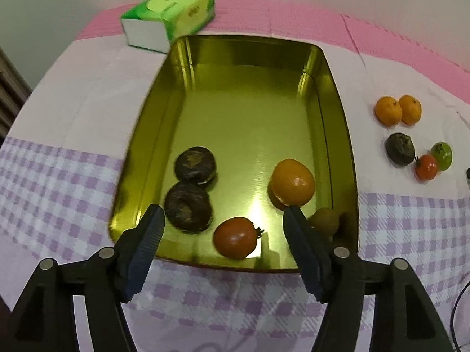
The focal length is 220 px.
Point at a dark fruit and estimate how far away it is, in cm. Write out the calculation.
Position in the image: (187, 206)
Endpoints: (166, 196), (210, 218)
Apparent size = √((210 − 166)² + (218 − 196)²) = 49 px
Actual size ≈ 3.9 cm
Depth = focal length × actual size ÷ apparent size = 220 × 3.9 ÷ 49 = 17.5 cm
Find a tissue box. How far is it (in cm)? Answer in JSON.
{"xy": [175, 12], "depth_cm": 25.7}
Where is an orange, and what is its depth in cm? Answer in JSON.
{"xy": [388, 110], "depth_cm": 21.1}
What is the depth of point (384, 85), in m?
0.262
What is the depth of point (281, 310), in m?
0.142
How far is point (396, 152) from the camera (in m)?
0.191
